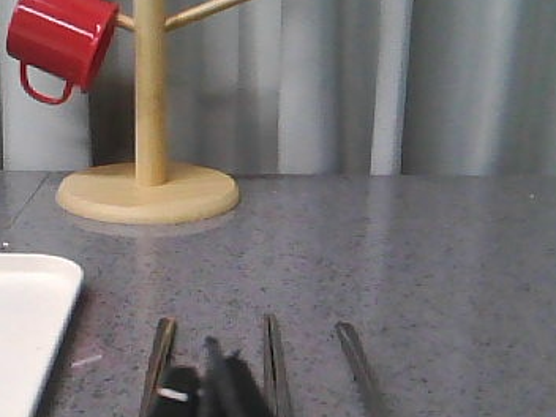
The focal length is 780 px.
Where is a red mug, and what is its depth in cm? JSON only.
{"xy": [62, 27], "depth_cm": 55.4}
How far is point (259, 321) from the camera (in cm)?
42.0
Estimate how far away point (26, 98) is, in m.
0.701
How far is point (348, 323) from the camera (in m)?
0.414
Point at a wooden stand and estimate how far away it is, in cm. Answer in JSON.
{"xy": [149, 190], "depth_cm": 63.3}
